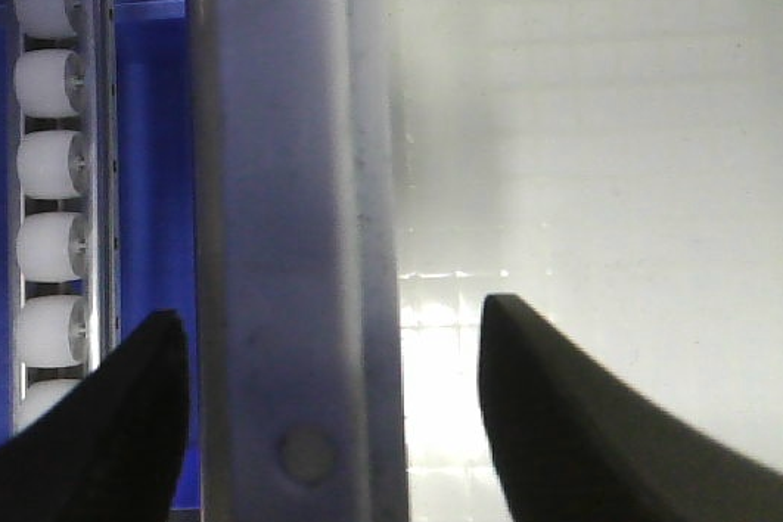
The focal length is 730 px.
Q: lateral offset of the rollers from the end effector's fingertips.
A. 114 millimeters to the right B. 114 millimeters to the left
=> B. 114 millimeters to the left
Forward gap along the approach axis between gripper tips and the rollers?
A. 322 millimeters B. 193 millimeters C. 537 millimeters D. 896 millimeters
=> B. 193 millimeters
